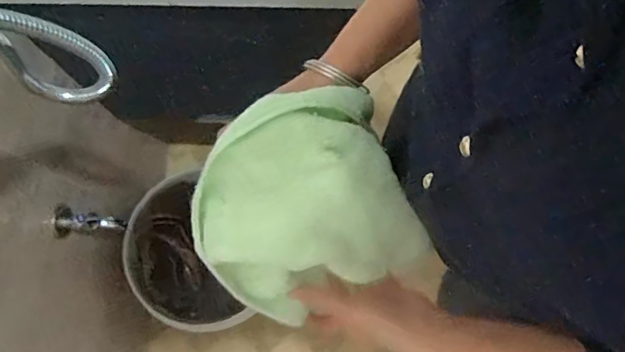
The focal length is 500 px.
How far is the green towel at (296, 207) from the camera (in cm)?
41.0
